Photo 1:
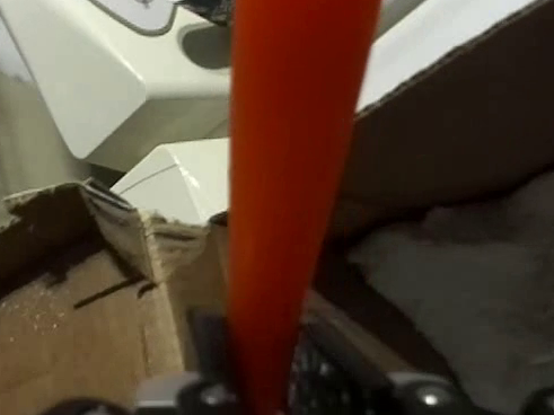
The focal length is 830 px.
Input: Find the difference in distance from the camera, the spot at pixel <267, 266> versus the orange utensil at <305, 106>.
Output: About 26 mm
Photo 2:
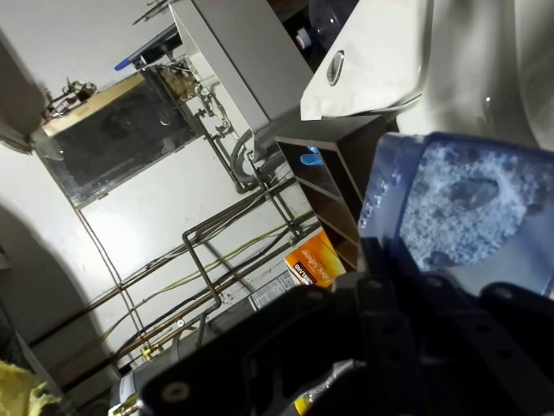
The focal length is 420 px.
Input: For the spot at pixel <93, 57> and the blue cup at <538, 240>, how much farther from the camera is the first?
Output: About 2772 mm
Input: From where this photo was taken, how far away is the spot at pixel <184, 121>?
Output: About 2816 mm
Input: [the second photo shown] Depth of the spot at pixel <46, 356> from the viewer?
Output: About 2789 mm
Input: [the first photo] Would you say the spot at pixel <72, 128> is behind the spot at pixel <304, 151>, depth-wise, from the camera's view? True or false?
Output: True
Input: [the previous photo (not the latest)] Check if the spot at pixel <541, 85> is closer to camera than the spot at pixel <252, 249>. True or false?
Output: False
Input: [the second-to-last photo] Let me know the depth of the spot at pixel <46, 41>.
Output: About 660 mm
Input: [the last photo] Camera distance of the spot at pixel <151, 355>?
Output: About 2650 mm
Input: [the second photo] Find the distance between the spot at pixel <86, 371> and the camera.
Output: About 2754 mm
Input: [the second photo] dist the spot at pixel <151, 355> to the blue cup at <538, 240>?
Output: About 2796 mm
